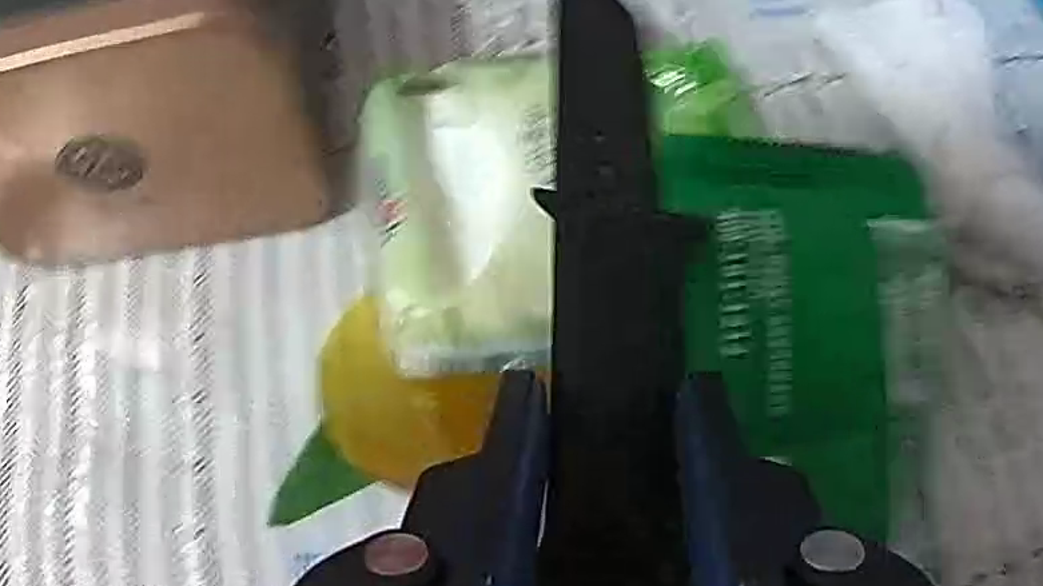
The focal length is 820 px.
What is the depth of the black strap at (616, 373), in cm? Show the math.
Physical size: about 2.0 cm
Edges: (552, 372), (685, 375)
Size in pixels = sqrt((685 - 552)^2 + (375 - 372)^2) = 133 px
Depth = focal length * physical size / size in pixels = 820 * 2.0 / 133 = 12.3 cm
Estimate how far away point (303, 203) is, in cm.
15.6
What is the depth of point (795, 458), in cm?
12.4
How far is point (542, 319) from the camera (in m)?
0.138
